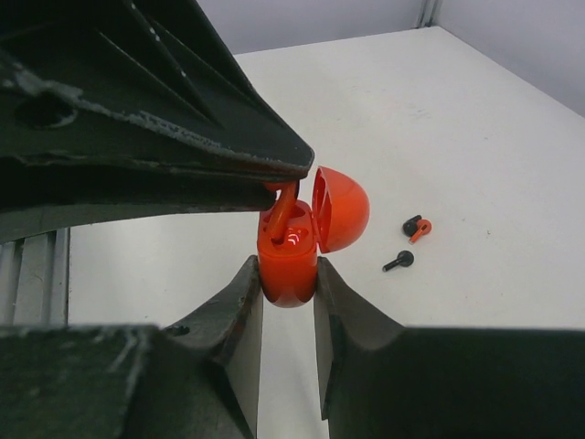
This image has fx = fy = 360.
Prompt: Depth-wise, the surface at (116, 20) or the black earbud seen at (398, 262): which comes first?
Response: The surface at (116, 20)

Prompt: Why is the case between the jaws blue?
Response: The case between the jaws isn't blue; it is orange-red.

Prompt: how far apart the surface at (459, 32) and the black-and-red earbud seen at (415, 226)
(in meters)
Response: 0.568 metres

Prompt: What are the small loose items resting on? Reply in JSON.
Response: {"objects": "small loose items", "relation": "on", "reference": "white surface"}

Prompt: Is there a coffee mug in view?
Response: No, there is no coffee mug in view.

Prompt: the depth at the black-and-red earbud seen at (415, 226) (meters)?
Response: 0.367 metres

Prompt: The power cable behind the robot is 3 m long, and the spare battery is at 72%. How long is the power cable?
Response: 3 m

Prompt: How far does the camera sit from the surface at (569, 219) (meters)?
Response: 0.388 metres

